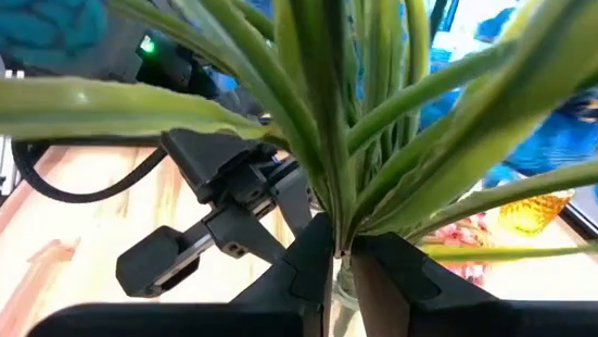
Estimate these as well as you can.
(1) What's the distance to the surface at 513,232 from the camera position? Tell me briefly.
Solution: Looking through the camera, the surface at 513,232 is about 46.0 cm away.
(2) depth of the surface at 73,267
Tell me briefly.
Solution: Measured from the camera, the surface at 73,267 is 34.7 cm away.
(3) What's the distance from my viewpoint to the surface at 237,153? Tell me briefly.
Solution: The surface at 237,153 lies at roughly 19.2 cm from the camera.
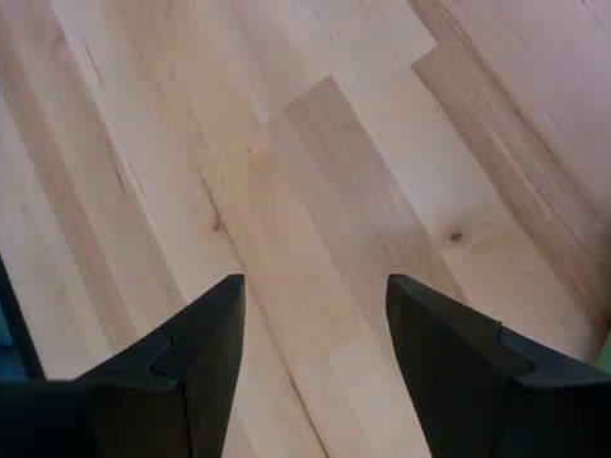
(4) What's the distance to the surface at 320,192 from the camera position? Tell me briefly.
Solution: Looking through the camera, the surface at 320,192 is about 19.7 cm away.
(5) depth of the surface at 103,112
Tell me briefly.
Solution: Measured from the camera, the surface at 103,112 is 25.0 cm away.
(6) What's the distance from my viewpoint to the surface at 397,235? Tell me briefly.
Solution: The surface at 397,235 lies at roughly 18.4 cm from the camera.
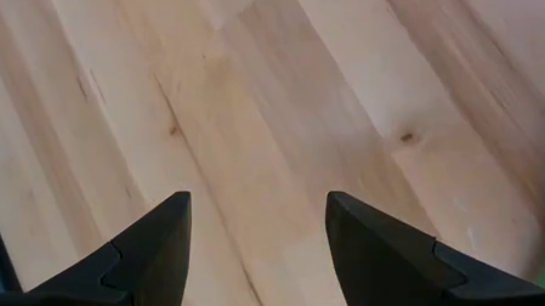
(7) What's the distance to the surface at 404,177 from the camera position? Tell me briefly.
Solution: Looking through the camera, the surface at 404,177 is about 17.6 cm away.
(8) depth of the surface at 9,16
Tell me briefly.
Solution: Measured from the camera, the surface at 9,16 is 25.8 cm away.
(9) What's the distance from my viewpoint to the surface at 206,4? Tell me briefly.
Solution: The surface at 206,4 lies at roughly 20.3 cm from the camera.
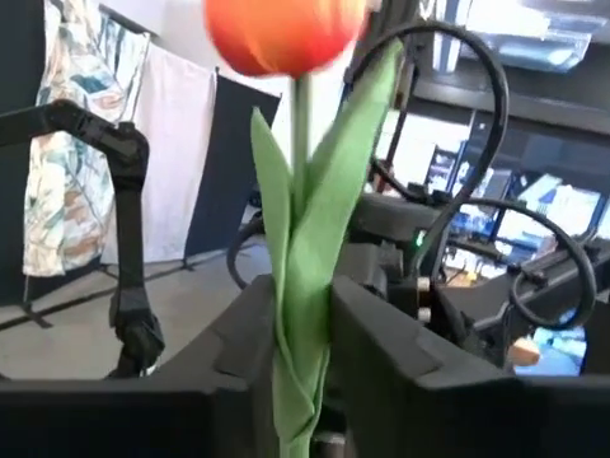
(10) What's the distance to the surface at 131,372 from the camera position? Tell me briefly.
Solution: Looking through the camera, the surface at 131,372 is about 61.3 cm away.
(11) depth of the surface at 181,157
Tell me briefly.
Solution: Measured from the camera, the surface at 181,157 is 311.8 cm away.
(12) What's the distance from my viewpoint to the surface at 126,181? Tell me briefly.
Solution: The surface at 126,181 lies at roughly 53.8 cm from the camera.
